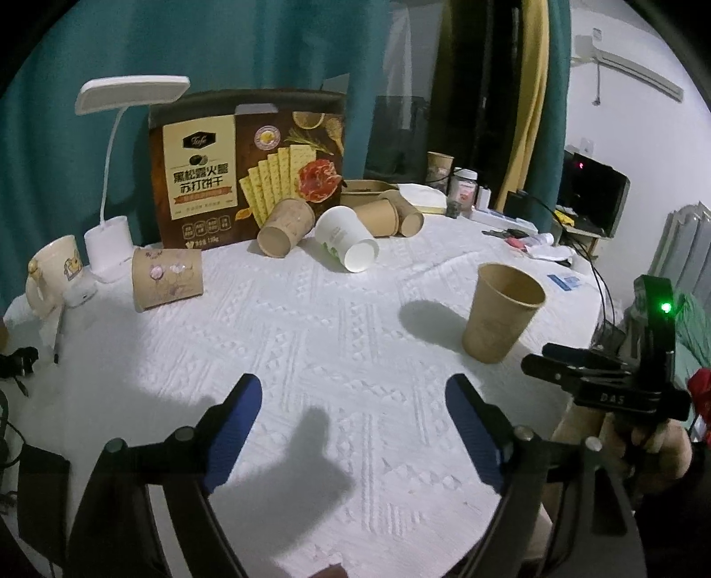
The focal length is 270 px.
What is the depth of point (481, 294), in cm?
22.4
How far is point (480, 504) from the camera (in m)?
0.137
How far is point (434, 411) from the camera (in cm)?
20.5
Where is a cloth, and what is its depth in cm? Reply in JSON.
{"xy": [354, 470], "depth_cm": 16.2}
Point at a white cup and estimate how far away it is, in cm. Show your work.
Pixel: (339, 231)
Opposite edges: (322, 214), (373, 262)
Apparent size = sqrt((373 - 322)^2 + (262 - 214)^2) = 70 px
Physical size: about 10.1 cm
Distance = focal length * physical size / apparent size = 270 * 10.1 / 70 = 39.0 cm
